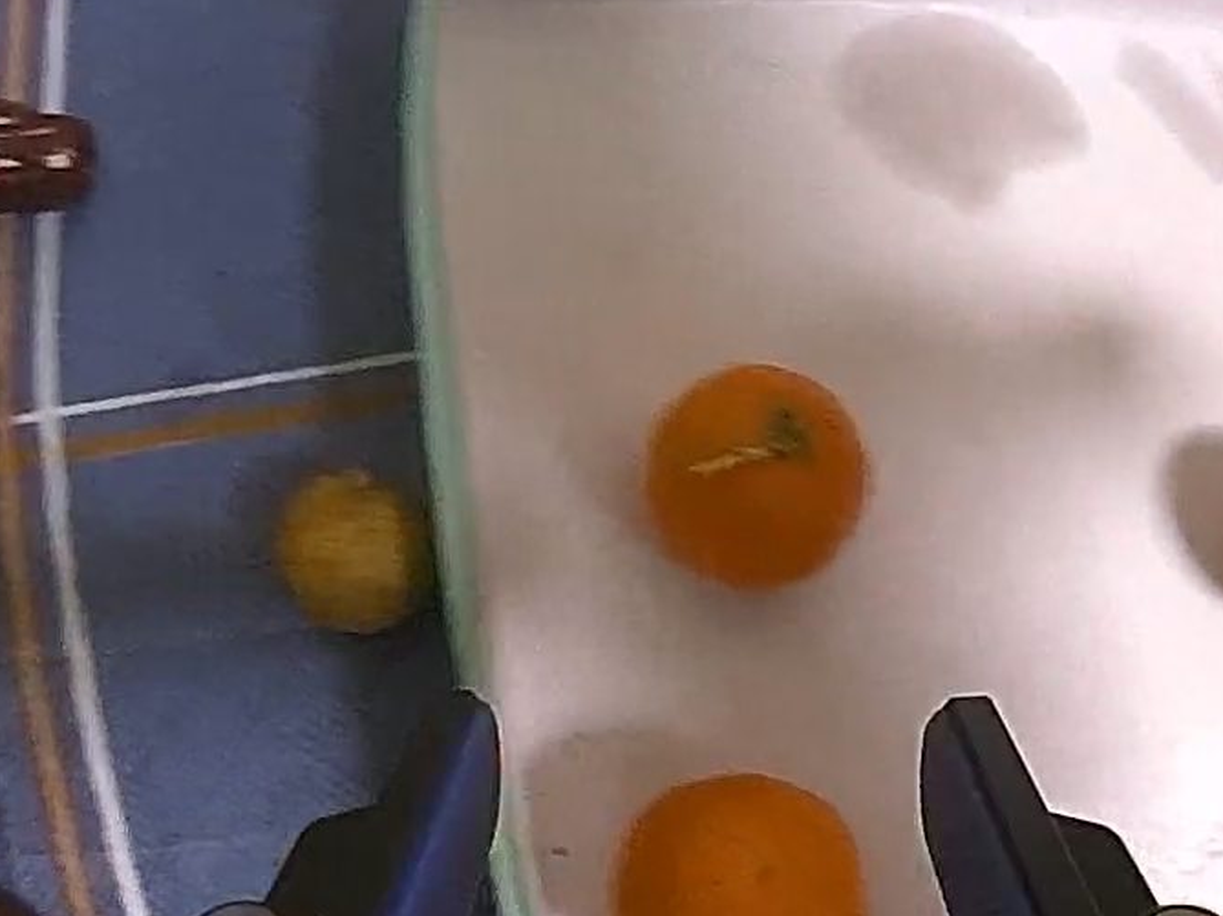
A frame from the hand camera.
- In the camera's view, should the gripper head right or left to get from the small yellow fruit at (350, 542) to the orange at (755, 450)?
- Right.
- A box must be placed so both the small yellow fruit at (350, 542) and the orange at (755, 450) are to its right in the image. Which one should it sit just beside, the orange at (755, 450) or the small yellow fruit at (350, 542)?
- The small yellow fruit.
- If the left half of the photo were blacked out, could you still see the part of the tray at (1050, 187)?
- Yes.
